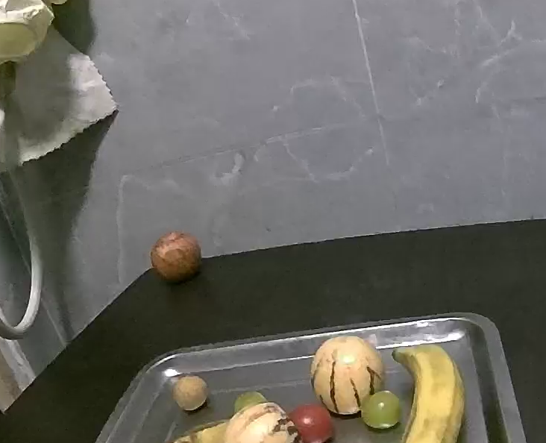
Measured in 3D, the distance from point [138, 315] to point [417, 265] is 0.338 meters.
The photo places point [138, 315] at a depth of 0.673 meters.
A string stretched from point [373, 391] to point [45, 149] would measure 0.583 meters.
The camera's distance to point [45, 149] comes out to 0.744 meters.
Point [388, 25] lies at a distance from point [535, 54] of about 0.172 meters.
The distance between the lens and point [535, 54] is 0.585 meters.
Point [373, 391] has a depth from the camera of 0.380 meters.
